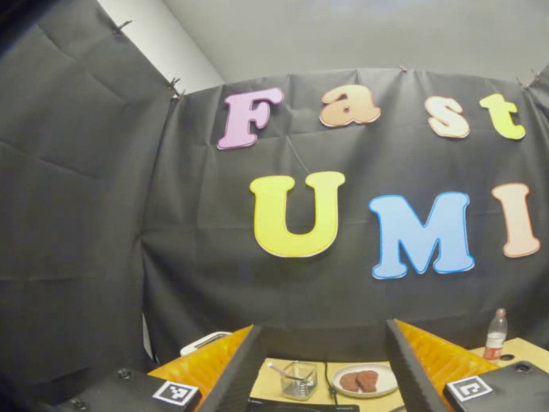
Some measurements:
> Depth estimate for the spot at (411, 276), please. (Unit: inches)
around 29.4 inches
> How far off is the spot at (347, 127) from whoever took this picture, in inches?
around 39.2 inches
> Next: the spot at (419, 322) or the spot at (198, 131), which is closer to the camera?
the spot at (419, 322)
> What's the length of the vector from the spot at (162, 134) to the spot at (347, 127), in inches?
around 40.1 inches
